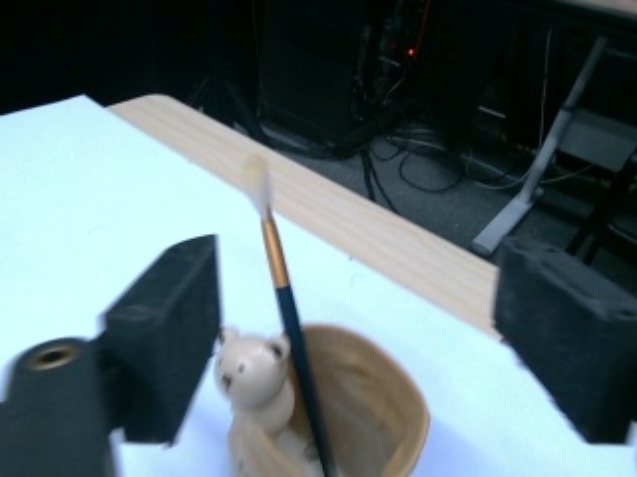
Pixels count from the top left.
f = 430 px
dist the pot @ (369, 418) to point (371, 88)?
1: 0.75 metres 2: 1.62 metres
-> 2
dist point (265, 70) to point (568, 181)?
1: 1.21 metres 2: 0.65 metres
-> 1
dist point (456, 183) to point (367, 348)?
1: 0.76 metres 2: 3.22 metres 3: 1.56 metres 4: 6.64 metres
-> 3
